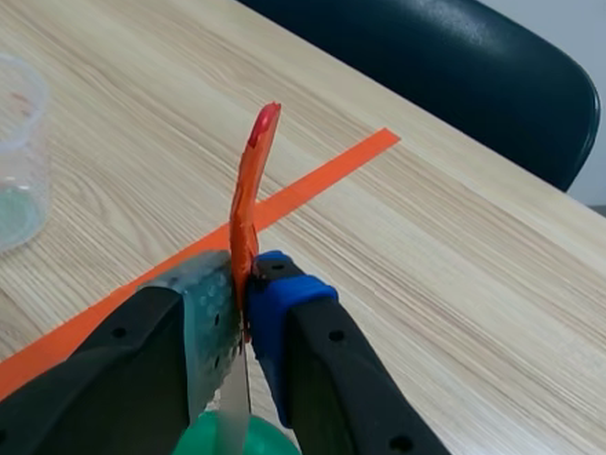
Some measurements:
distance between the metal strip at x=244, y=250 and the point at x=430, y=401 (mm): 220
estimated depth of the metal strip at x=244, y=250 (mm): 120
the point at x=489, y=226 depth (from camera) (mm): 423
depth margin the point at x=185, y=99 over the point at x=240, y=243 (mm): 342
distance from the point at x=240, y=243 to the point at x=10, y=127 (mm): 273
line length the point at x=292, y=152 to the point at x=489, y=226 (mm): 166
